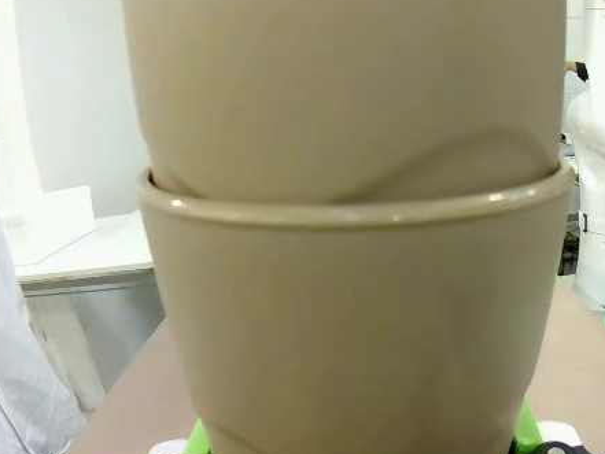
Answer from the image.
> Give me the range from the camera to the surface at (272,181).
About 6.0 cm.
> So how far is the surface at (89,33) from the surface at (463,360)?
About 265.8 cm.
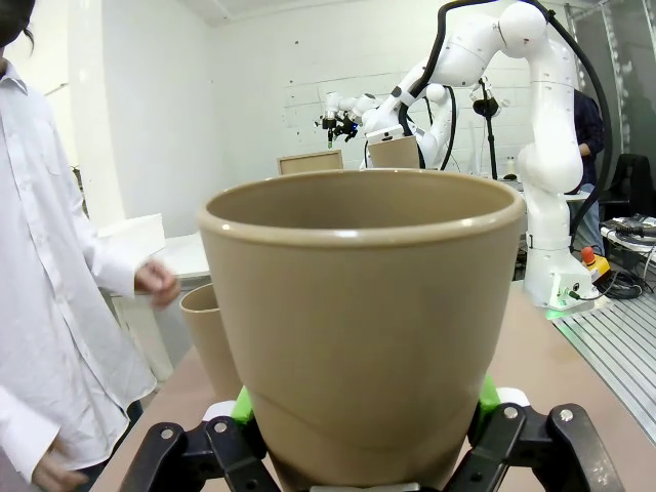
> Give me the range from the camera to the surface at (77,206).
About 56.7 cm.
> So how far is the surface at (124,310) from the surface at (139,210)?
About 57.8 cm.
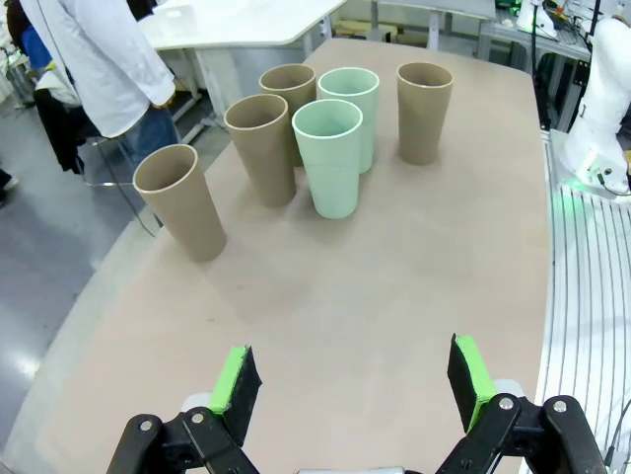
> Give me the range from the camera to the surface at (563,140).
About 81.6 cm.
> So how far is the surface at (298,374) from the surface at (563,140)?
About 94.5 cm.
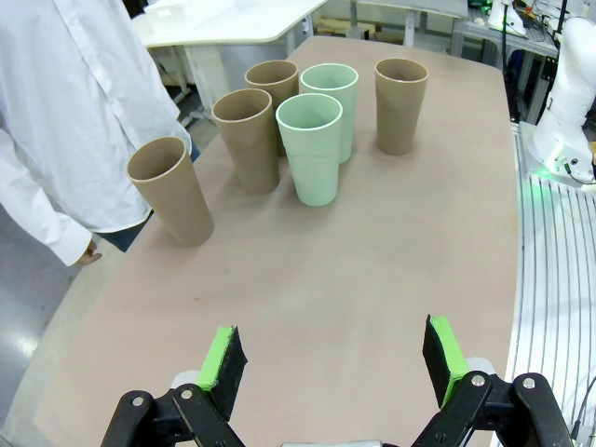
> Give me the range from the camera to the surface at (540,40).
About 133.5 cm.
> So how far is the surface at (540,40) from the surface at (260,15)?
About 154.7 cm.
